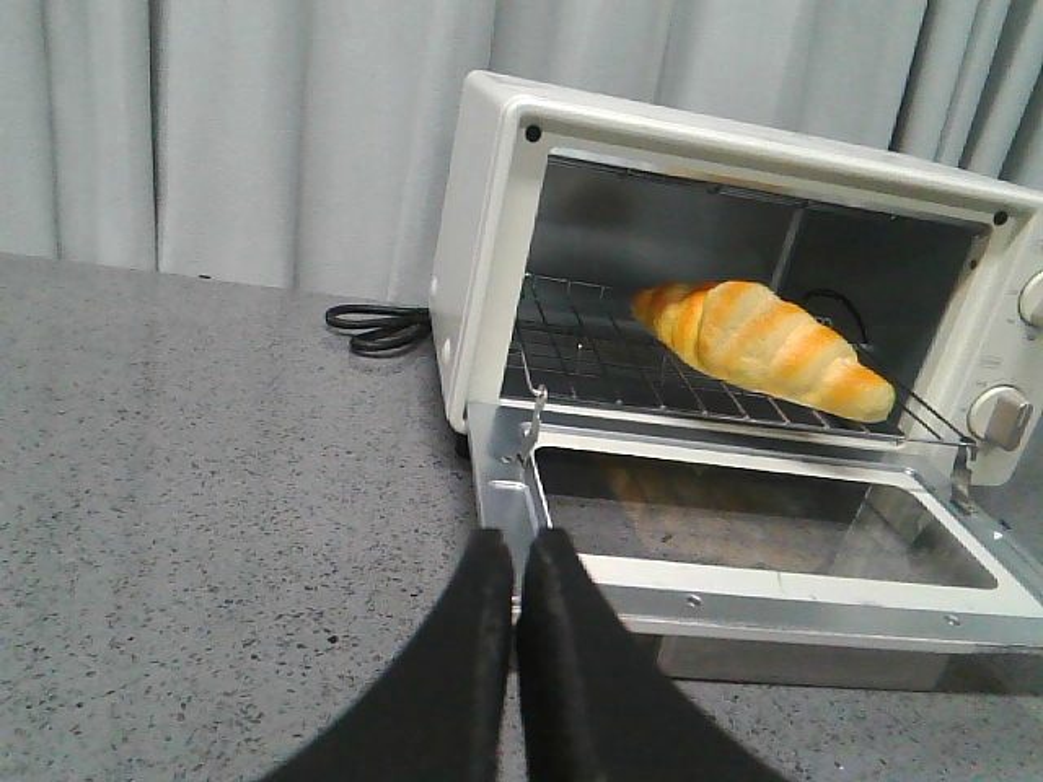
[request] Does the bread at column 734, row 329 have a width smaller than 2 cm? Return a boolean.
[reply] false
[request] To put the bread at column 734, row 329 at the oven at column 773, row 538, which way in the frame must it move? Answer with up or down.
[reply] down
